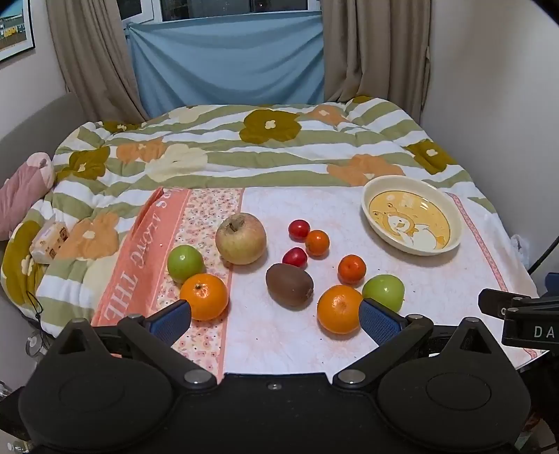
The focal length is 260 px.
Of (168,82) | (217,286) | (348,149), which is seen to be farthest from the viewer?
(168,82)

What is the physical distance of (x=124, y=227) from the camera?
73.9cm

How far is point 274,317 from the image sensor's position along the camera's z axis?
0.321 metres

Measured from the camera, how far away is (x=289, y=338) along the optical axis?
0.986 ft

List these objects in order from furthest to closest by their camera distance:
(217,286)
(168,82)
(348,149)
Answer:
(168,82) → (348,149) → (217,286)

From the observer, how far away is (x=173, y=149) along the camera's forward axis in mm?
967

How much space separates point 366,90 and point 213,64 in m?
0.889

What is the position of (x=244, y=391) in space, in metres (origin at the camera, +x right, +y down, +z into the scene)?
(-0.008, 0.037, 0.056)

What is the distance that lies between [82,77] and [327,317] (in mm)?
1754

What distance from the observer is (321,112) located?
1.144 metres

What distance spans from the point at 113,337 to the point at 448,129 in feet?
5.121

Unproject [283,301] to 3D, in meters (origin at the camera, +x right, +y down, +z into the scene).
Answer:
(0.010, 0.073, 0.321)

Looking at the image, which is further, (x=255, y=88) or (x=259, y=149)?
(x=255, y=88)

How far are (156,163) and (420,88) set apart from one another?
1.476m

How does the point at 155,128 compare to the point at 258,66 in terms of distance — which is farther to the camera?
the point at 258,66

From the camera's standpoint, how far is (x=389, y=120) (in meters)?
1.049

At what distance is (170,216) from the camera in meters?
0.454

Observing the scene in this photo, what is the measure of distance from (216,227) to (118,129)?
1231 millimetres

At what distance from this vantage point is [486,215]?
40.9 centimetres

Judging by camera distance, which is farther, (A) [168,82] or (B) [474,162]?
(A) [168,82]

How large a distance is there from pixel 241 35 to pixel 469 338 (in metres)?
1.637

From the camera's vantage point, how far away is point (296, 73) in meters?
1.329

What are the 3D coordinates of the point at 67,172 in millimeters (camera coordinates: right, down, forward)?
(-875, -296, 809)
